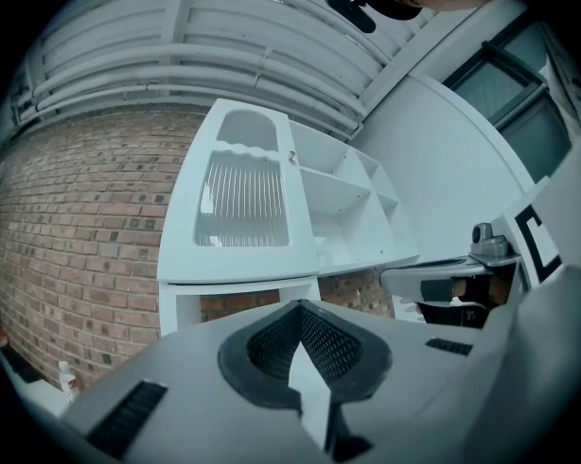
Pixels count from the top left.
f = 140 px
How far does the point at (211, 244) lie from the point of view of this shot in m? Digits only.
0.234
Which is farther away in this picture, the point at (182, 249) or the point at (295, 261)?
point at (295, 261)
distance camera the point at (373, 287)
I need it in m. Digits only.
0.757
How much distance separates the camera from the point at (237, 256) in m? Digits only.
0.238
Which one is more in the foreground, the point at (231, 220) or the point at (308, 349)?
point at (308, 349)
Straight-line distance, the point at (237, 256) to the point at (295, 261) in m? Digits only.
0.110
